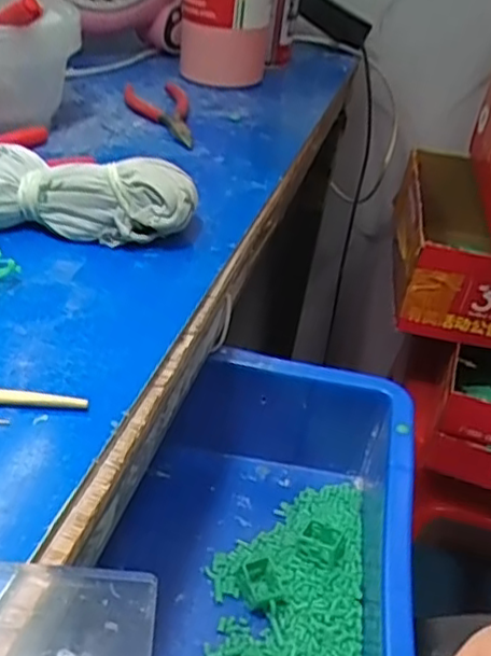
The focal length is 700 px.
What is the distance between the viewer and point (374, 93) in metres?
0.834

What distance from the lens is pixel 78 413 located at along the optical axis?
27.5 cm

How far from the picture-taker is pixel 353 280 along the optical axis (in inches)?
33.63

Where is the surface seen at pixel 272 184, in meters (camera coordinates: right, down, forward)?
(0.018, -0.096, 0.489)

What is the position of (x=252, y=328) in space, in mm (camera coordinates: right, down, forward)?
(10, 1, 1107)

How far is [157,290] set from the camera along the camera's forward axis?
14.28 inches

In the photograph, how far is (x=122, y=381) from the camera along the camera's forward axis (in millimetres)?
299

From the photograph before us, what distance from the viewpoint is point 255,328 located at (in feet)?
3.641

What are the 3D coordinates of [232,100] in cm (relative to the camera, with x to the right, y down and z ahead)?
(-1.3, -19.4, 62.9)

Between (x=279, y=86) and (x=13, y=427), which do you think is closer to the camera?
(x=13, y=427)

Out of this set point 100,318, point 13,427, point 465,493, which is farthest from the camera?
point 465,493

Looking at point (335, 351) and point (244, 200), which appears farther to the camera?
point (335, 351)

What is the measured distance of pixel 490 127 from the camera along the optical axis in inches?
31.58

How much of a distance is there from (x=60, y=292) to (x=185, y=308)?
0.206 feet

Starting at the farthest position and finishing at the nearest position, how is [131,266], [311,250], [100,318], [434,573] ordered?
[434,573] > [311,250] > [131,266] > [100,318]

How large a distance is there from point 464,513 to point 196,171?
0.445 meters

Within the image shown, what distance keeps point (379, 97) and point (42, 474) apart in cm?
72.8

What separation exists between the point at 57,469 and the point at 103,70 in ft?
1.634

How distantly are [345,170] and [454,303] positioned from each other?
0.283 metres

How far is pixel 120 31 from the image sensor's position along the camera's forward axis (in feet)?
2.408

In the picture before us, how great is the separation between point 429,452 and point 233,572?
347mm

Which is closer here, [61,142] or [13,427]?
[13,427]

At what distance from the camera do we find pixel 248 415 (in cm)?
43.8
